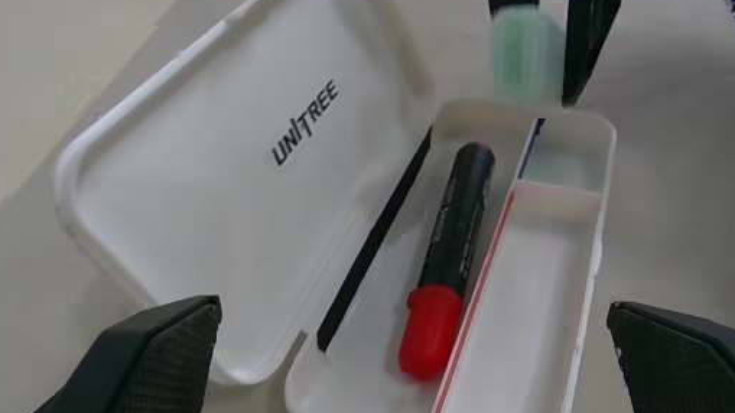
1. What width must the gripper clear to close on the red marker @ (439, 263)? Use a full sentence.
Side to side, the width of the red marker @ (439, 263) is about 18 mm.
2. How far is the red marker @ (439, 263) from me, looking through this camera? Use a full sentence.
The red marker @ (439, 263) is at a depth of 214 mm.
